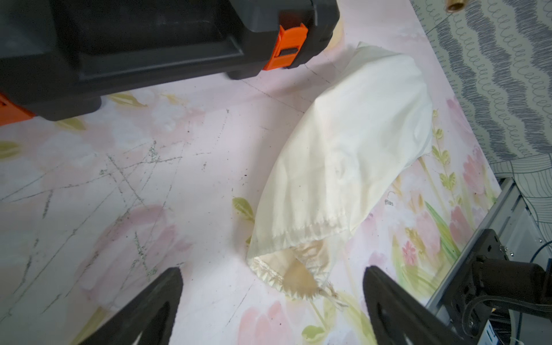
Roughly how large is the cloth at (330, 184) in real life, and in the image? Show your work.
Physical size ≈ 31.0 cm
Edges: (266, 282), (413, 61)
Apparent size = √((413 - 266)² + (282 - 61)²) = 265 px
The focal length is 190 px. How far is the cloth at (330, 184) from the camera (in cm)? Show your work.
Distance from the camera = focal length · physical size / apparent size = 190 · 31.0 / 265 = 22.2 cm
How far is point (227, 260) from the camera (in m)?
0.178
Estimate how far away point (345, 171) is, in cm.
18.6
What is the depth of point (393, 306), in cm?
7.3
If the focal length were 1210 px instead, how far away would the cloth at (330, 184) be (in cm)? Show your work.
Distance from the camera = focal length · physical size / apparent size = 1210 · 31.0 / 265 = 141.5 cm
